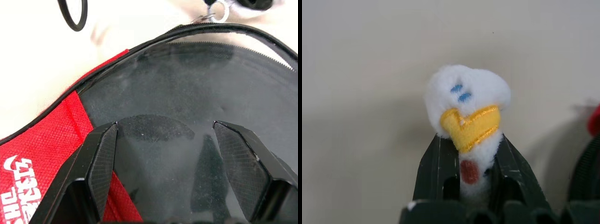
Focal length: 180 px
Work out how far the point at (504, 189) is from the camera's viewpoint.
A) 0.109 m
B) 0.061 m
C) 0.035 m
D) 0.194 m
B) 0.061 m
The small white plush charm at (467, 100): less than 0.1 m from camera?
A) No
B) Yes
B) Yes
Distance of the point at (493, 161) from the lens?
A) 0.068 m
B) 0.029 m
C) 0.103 m
D) 0.045 m
A) 0.068 m
Is the point at (468, 177) more than 0.1 m from where the picture was taken?
A) Yes
B) No
B) No
